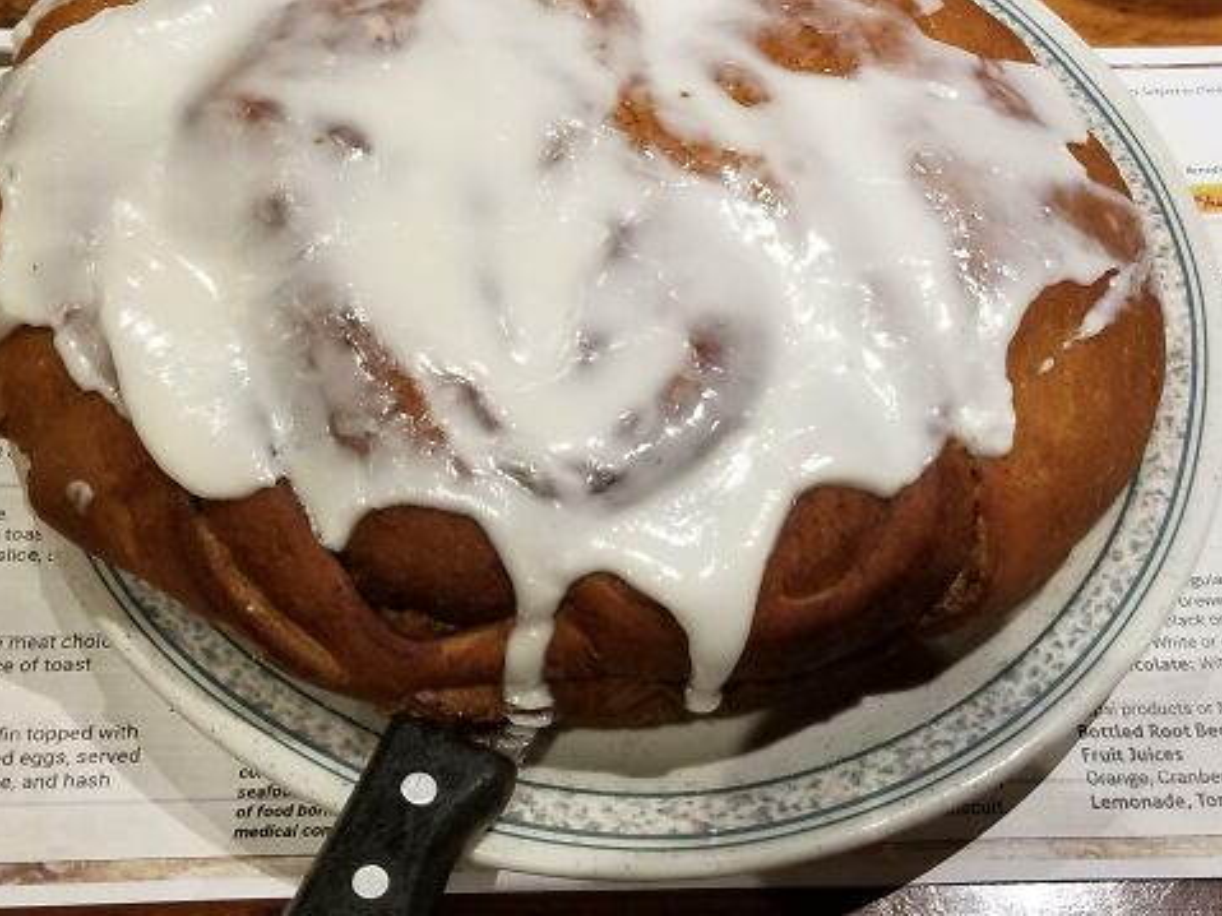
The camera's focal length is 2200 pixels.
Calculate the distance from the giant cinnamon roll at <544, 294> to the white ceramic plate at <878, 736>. about 12.7 cm
